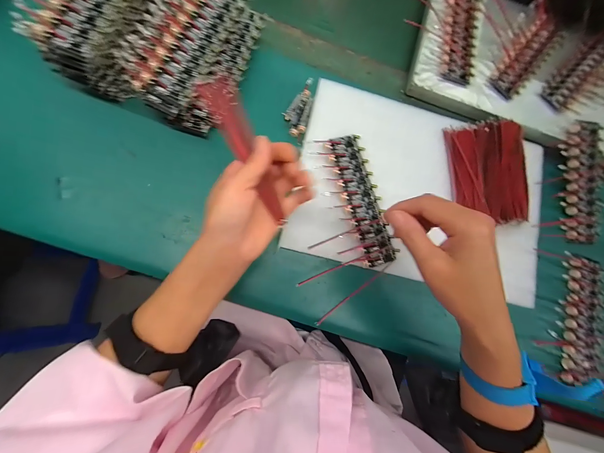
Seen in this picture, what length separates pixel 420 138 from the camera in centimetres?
34.3

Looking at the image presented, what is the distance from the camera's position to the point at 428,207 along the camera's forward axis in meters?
0.191

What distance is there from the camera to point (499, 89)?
1.174 ft

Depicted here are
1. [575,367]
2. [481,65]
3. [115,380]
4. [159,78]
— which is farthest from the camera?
[481,65]

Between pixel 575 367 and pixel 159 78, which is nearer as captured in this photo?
pixel 159 78

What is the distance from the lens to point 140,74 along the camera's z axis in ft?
0.850

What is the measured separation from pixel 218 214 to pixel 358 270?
170 millimetres

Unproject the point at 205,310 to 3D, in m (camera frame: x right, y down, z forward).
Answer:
(-0.081, 0.070, 0.223)

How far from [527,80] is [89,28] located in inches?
20.65

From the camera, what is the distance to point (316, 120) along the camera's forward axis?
1.061 ft

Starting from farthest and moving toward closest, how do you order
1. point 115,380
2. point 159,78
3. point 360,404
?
point 159,78, point 360,404, point 115,380

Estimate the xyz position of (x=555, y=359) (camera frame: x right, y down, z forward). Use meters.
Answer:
(0.305, 0.160, 0.320)

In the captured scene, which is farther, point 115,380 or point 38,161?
point 38,161

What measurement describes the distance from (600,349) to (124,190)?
700 mm

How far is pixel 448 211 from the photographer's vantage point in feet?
0.595

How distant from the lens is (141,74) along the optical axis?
10.20 inches

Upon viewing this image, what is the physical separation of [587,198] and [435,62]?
0.277 m

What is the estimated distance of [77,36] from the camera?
0.244m

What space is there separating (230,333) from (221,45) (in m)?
0.308

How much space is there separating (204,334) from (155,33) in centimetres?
30.5

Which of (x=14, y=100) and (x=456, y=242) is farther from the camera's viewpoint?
(x=14, y=100)

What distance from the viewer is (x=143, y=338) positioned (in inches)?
8.47

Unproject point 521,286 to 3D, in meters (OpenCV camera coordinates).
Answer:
(0.277, 0.076, 0.336)
